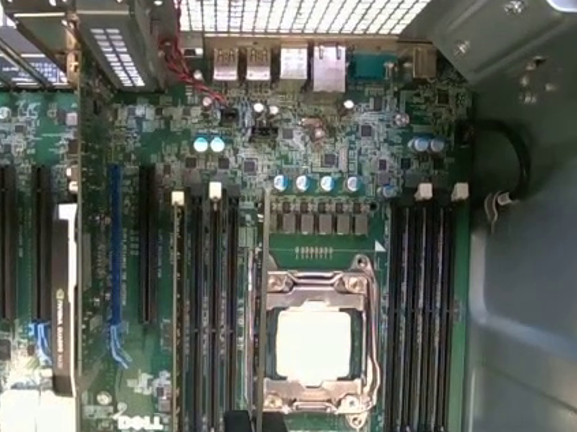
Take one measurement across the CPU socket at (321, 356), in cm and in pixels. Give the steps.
True size ≈ 8.2 cm
Edges: (321, 271), (321, 412)
Size in pixels = 412 − 271 = 141 px
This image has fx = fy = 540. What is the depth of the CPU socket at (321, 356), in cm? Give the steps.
Distance from the camera = focal length × true size / size in pixels = 540 × 8.2 / 141 = 31.4 cm
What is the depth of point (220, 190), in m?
0.292
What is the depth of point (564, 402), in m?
0.227
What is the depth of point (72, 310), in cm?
24.3
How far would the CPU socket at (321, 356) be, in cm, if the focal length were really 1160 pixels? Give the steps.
Distance from the camera = focal length × true size / size in pixels = 1160 × 8.2 / 141 = 67.5 cm
